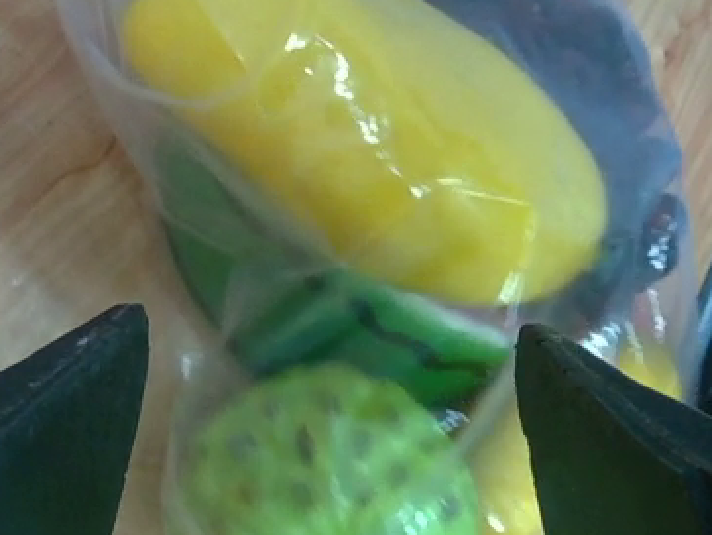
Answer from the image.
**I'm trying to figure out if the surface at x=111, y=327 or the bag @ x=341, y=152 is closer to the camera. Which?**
surface at x=111, y=327

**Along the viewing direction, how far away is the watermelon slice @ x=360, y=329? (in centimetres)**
19.2

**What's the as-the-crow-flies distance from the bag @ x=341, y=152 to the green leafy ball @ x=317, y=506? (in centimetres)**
7.9

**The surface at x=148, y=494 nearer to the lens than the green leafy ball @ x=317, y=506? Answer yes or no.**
no

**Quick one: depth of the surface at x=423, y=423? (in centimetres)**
19.7

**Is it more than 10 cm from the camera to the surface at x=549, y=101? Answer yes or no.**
yes

